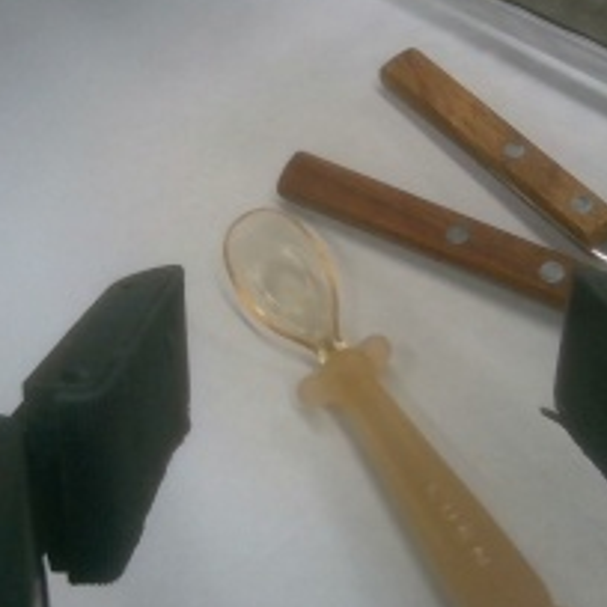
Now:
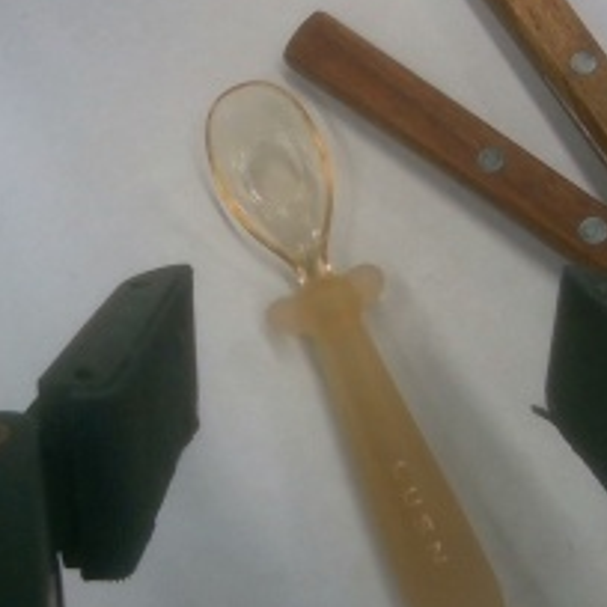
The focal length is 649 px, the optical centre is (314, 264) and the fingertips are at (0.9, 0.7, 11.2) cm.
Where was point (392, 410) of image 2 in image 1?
[418, 446]
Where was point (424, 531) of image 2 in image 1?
[463, 539]
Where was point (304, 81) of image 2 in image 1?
[297, 207]
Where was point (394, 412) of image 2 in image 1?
[420, 447]
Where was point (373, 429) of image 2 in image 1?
[404, 464]
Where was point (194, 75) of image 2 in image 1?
[205, 218]
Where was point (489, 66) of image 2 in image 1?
[442, 169]
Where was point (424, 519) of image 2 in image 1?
[461, 530]
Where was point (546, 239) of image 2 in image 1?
[517, 289]
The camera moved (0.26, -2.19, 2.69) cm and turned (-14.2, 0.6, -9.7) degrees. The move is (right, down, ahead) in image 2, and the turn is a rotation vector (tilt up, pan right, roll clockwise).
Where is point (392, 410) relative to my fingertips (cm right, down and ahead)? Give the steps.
In image 1: (418, 446)
Lens distortion: small
With the camera's turn undone = (418, 446) rotated by (14.2, -0.6, 9.7) degrees = (390, 295)
Disparity in y = 295 - 410 = -115 px
Pixels from centre = 295 - 264 = 31 px
Depth = (focal length * move down - pixels from centre * move ahead) / disparity = (649 * (-2.19) - 31 * 2.69) / (-115) = (-1421.31 - 83.39) / (-115) = -1504.7 / (-115) = 13.1 cm
Right of the camera = (x - centre x) * depth / focal length = (392 - 314) * 13.1 / 649 = 1.6 cm
Down from the camera = (y - centre y) * depth / focal length = (410 - 264) * 13.1 / 649 = 2.9 cm
From the fingertips = (right, down, depth) - fingertips = (1.6, 2.9, 13.1) - (0.9, 0.7, 11.2) = (0.7, 2.2, 1.9) cm
Would the fingertips close on that exact spot? no
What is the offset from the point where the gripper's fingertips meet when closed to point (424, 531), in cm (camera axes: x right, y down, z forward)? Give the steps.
In image 1: (463, 539)
Lens distortion: small
With the camera's turn undone = (463, 539) rotated by (14.2, -0.6, 9.7) degrees = (414, 383)
Disparity in y = 383 - 531 = -148 px
Pixels from centre = 383 - 264 = 119 px
Depth = (focal length * move down - pixels from centre * move ahead) / disparity = (649 * (-2.19) - 119 * 2.69) / (-148) = (-1421.31 - 320.11) / (-148) = -1741.42 / (-148) = 11.8 cm
Right of the camera = (x - centre x) * depth / focal length = (424 - 314) * 11.8 / 649 = 2.0 cm
Down from the camera = (y - centre y) * depth / focal length = (531 - 264) * 11.8 / 649 = 4.9 cm
From the fingertips = (right, down, depth) - fingertips = (2.0, 4.9, 11.8) - (0.9, 0.7, 11.2) = (1.1, 4.2, 0.6) cm
Would the fingertips close on that exact spot? no
